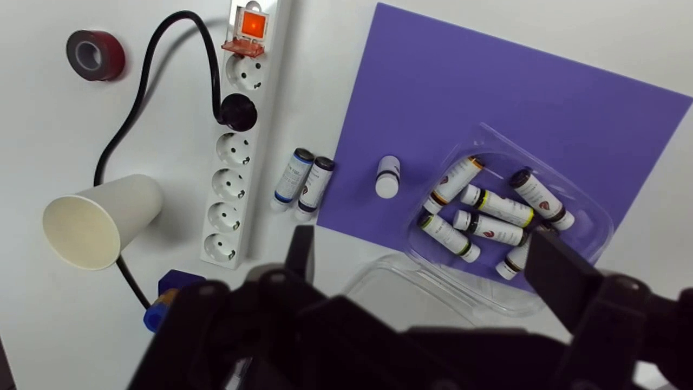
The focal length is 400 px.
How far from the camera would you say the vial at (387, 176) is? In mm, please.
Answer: 383
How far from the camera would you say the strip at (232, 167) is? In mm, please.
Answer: 441
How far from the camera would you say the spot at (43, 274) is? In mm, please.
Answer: 584
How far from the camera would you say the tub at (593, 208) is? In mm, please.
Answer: 443
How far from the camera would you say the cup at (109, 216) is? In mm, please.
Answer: 402
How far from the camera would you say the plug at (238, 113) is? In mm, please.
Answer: 401
